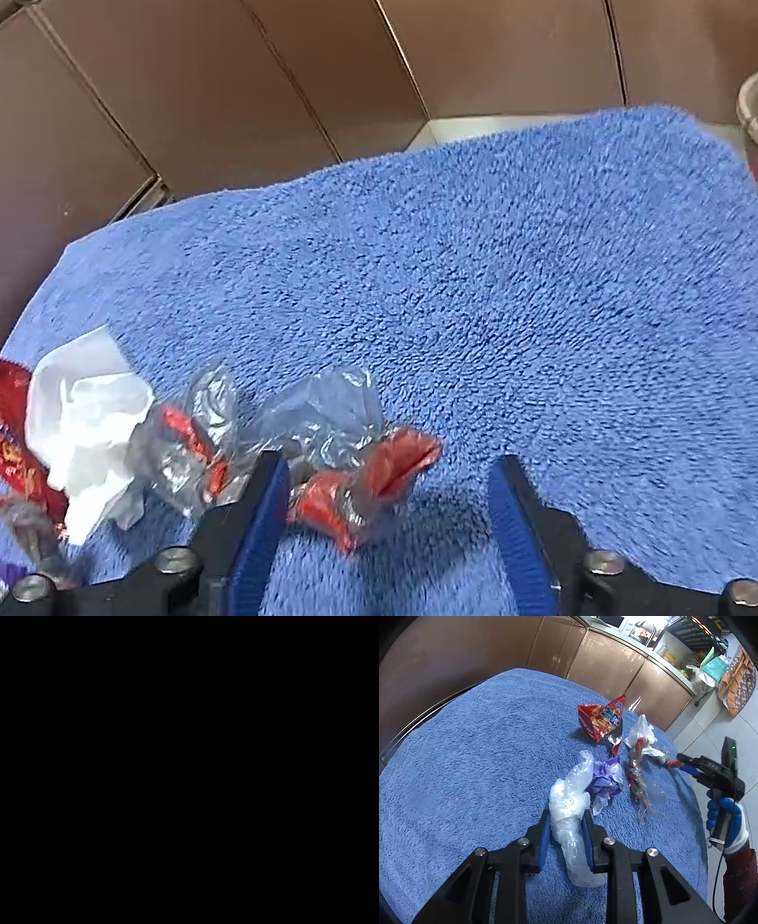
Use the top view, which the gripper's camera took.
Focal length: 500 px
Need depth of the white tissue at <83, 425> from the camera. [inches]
Estimated at 6 in.
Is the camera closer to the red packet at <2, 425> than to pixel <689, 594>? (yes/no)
no
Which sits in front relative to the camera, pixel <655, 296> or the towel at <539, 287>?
That would be pixel <655, 296>.
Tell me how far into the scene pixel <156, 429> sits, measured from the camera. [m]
It's 0.17 m away.
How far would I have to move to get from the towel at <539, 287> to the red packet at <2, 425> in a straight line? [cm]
25 cm
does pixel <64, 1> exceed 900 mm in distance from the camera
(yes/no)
no
